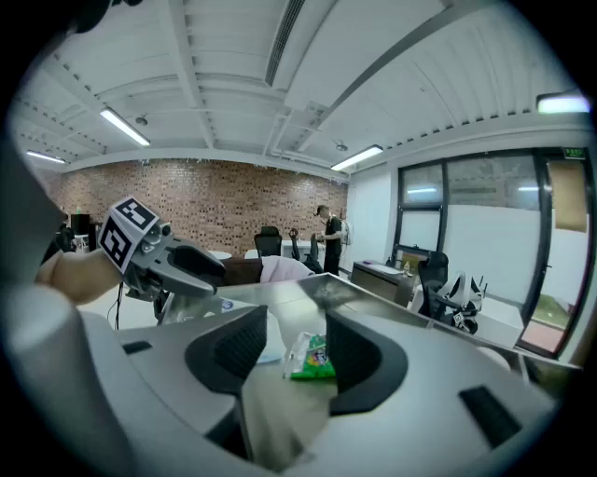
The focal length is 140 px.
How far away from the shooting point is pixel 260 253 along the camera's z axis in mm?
2447

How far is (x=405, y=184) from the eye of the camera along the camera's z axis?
2451 mm

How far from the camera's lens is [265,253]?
251.0cm

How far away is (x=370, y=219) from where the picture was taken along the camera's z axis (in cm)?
291.7

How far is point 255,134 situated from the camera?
2370 mm

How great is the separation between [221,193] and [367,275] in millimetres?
3195

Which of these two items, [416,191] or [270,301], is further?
[416,191]

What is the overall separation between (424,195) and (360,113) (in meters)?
1.868

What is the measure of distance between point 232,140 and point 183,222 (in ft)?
6.898

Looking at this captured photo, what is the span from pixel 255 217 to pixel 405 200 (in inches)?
129.05

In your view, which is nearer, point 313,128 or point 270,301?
point 270,301

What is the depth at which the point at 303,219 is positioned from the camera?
135.69 inches

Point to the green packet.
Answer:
(310, 357)

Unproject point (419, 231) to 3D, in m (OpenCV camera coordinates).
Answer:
(2.300, -0.128, 2.194)

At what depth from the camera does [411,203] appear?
91.23 inches

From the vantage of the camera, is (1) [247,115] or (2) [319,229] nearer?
(1) [247,115]

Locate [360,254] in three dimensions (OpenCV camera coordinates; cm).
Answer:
(147.1, 39.1, 314.8)

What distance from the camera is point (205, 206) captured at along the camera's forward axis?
8.988ft
